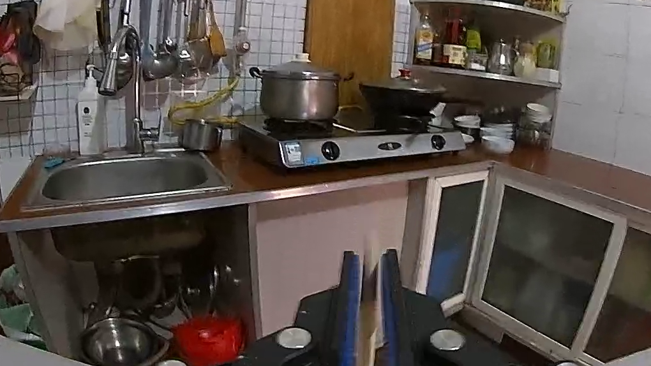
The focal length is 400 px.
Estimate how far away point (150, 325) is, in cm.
104.8
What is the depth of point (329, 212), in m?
1.067
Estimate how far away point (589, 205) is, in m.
1.086
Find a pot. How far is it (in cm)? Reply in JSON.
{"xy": [296, 89], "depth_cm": 108.5}
